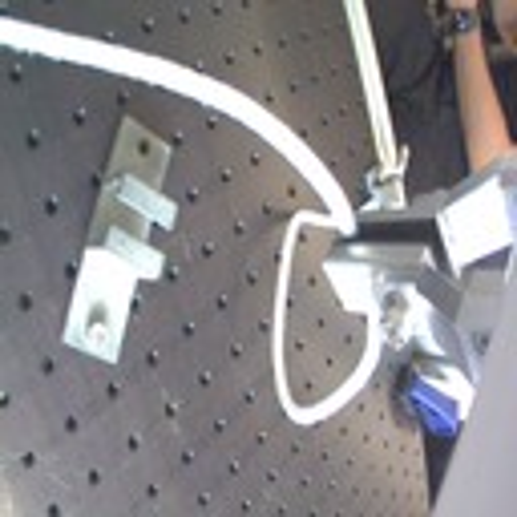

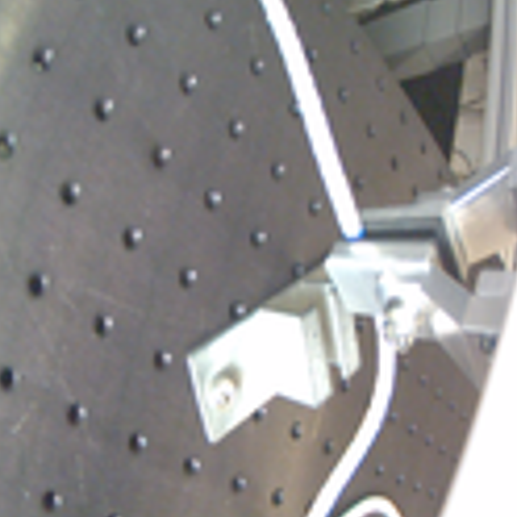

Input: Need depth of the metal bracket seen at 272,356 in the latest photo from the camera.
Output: 0.180 metres
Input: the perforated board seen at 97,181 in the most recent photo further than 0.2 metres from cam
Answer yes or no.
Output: No
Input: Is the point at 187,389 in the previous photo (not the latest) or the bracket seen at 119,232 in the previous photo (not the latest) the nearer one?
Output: The bracket seen at 119,232 in the previous photo (not the latest)
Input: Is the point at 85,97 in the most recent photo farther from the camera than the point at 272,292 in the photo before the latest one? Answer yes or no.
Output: No
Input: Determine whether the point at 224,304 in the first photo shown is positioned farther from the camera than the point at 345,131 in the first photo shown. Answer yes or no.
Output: No
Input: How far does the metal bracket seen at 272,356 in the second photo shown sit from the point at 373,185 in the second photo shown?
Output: 0.098 metres
